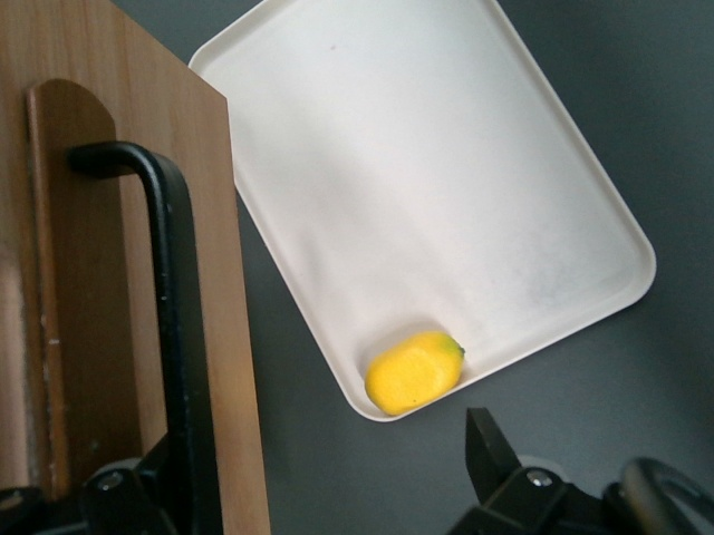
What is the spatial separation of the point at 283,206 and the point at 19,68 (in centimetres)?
26.5

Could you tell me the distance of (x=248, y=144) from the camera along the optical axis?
0.40m

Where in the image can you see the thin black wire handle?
(173, 324)

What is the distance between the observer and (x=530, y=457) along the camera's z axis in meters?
0.35

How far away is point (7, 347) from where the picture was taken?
0.12 m

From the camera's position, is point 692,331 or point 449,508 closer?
point 692,331

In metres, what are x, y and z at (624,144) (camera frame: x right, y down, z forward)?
(0.203, -0.096, 0.330)

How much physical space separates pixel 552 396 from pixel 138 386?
30.9 centimetres

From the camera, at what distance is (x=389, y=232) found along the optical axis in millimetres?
371

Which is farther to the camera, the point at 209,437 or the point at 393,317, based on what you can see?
the point at 393,317

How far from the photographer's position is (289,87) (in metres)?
0.39

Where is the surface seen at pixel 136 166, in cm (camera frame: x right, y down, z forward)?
(-6.7, -3.0, 12.8)

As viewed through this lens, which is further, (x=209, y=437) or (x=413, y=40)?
(x=413, y=40)

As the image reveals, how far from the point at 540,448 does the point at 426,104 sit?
30.0 cm

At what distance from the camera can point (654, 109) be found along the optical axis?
1.068ft

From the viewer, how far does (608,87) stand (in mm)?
333

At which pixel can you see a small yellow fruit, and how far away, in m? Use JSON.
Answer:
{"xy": [414, 370], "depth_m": 0.322}

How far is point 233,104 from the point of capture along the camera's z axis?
1.320ft

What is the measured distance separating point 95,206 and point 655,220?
14.32 inches
